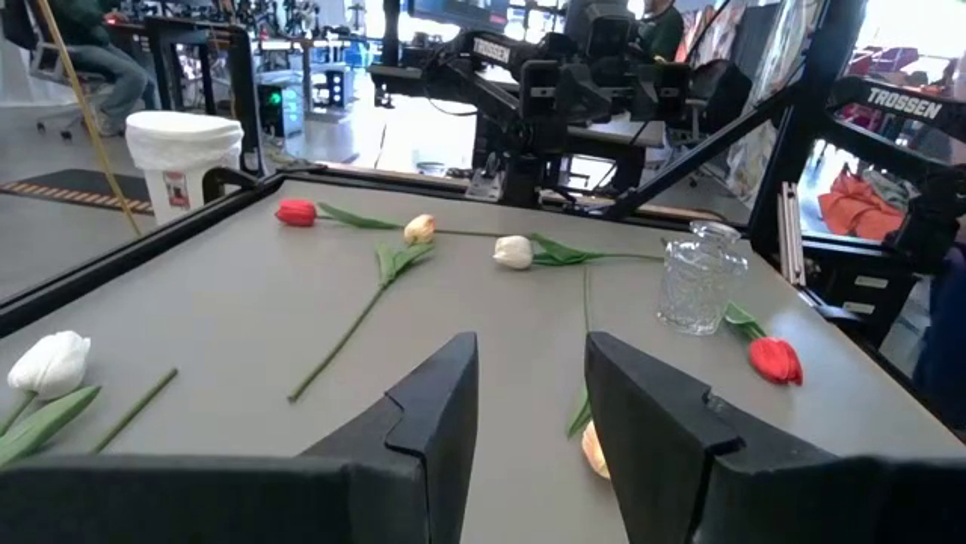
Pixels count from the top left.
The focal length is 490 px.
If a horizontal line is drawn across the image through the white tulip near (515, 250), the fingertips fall below it.
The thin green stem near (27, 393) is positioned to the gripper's left.
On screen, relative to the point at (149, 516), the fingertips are higher.
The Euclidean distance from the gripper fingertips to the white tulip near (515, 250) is 0.437 m.
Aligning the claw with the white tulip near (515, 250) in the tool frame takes 0.020 m right and 0.102 m down.
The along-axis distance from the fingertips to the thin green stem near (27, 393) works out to 0.156 m.
